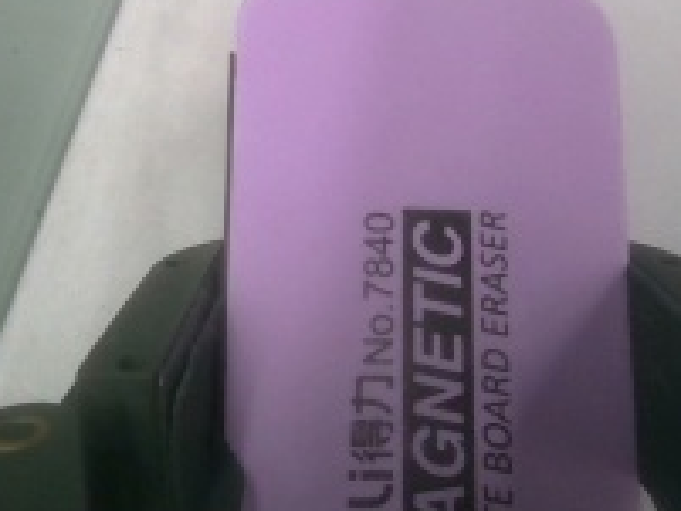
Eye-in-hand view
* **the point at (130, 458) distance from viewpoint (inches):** 2.6
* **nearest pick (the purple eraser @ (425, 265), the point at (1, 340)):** purple eraser @ (425, 265)
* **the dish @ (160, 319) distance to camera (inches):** Not found
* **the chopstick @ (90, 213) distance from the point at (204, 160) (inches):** No chopstick in this image
